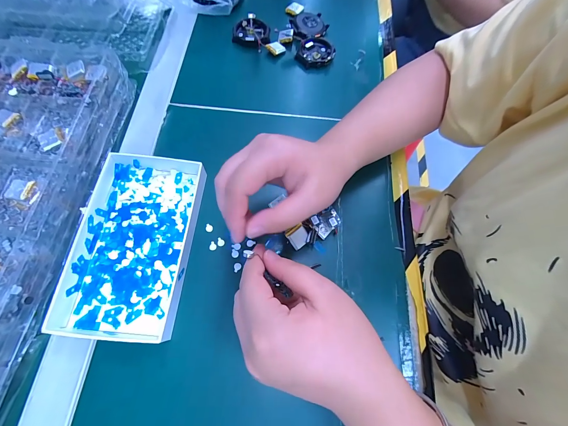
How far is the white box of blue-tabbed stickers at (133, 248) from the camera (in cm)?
25.7
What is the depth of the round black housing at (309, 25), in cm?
38.1
